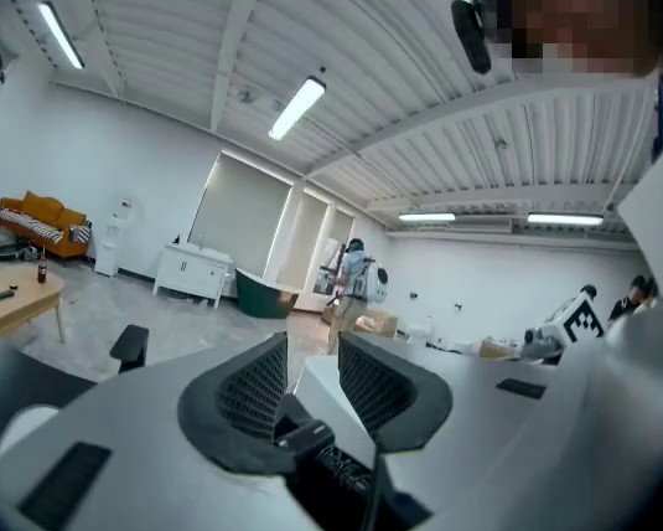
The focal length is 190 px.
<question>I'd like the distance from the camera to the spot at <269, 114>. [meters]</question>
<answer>roughly 2.009m</answer>
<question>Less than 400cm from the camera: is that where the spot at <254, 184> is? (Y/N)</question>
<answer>Y</answer>
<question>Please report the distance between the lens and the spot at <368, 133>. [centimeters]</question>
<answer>roughly 210.2cm</answer>
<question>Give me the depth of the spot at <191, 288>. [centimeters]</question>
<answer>roughly 234.2cm</answer>
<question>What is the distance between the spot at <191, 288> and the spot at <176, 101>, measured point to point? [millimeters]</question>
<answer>roughly 3025mm</answer>
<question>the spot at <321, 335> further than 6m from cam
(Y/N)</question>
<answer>N</answer>
